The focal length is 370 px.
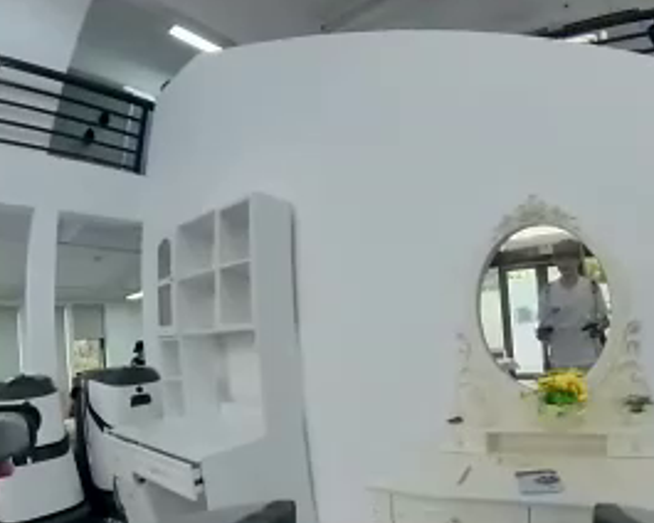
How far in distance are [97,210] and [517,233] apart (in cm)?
356.6

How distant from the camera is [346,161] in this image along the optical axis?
1.826m

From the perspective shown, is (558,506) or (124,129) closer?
(558,506)

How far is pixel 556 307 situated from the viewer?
1064 millimetres

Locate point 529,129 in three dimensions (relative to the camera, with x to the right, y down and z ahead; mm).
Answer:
(715, -517, 1225)

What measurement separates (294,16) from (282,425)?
18.919 feet

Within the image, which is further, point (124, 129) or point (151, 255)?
point (124, 129)

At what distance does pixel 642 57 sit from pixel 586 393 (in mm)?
1238

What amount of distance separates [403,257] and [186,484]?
1.288 metres

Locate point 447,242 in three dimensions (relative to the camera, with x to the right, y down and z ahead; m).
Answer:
(0.460, -0.080, 1.394)

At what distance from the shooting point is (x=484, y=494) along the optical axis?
757 mm

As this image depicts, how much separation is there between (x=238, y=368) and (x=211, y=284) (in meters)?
0.522

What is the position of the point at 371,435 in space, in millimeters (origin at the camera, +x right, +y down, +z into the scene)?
(173, 780, 1558)

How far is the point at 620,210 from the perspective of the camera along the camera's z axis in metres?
0.968

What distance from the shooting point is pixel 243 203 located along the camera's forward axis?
1.910m

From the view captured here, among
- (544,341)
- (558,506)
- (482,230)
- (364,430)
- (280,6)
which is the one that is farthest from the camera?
(280,6)

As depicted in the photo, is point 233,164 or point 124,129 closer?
point 233,164

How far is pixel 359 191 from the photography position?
174.6cm

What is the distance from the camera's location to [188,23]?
14.562 feet

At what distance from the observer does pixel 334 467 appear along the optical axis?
1695 mm

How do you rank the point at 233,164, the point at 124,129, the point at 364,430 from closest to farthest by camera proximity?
1. the point at 364,430
2. the point at 233,164
3. the point at 124,129

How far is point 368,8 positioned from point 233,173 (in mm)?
4310

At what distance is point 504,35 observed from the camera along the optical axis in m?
1.365
